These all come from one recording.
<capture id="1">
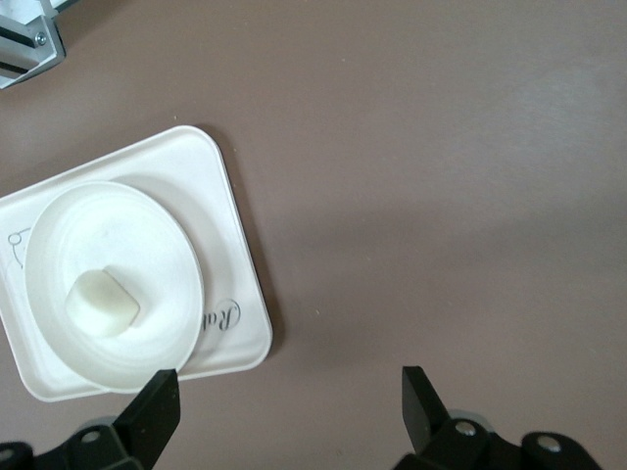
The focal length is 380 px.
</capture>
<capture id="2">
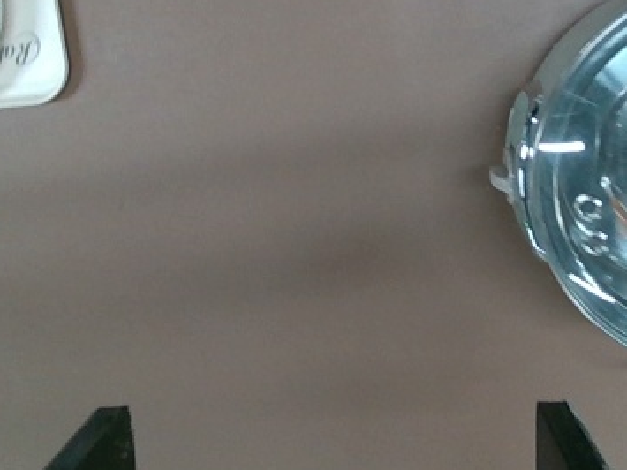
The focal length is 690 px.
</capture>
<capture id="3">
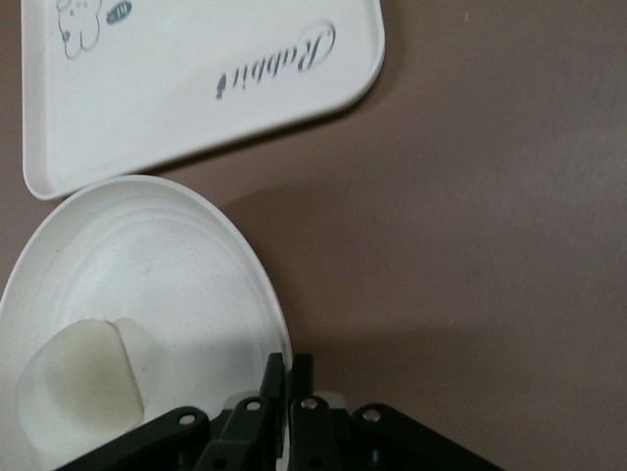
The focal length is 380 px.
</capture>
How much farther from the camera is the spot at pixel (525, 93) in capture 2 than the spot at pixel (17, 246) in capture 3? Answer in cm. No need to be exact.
13 centimeters.

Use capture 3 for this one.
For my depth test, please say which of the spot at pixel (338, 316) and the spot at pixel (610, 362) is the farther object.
The spot at pixel (338, 316).

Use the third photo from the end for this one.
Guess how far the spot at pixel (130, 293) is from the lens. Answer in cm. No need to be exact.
Approx. 37 centimeters.

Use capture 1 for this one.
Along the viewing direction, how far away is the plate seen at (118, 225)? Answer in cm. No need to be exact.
Approx. 36 centimeters.

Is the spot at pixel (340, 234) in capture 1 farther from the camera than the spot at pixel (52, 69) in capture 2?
No.

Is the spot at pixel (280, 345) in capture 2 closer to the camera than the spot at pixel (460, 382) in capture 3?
No.

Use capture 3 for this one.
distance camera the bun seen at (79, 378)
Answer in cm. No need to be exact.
Approx. 18 centimeters.

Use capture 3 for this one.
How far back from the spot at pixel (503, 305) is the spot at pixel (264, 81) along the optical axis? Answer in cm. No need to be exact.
Approx. 6 centimeters.

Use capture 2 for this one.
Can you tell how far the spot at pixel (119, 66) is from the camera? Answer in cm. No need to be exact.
Approx. 60 centimeters.

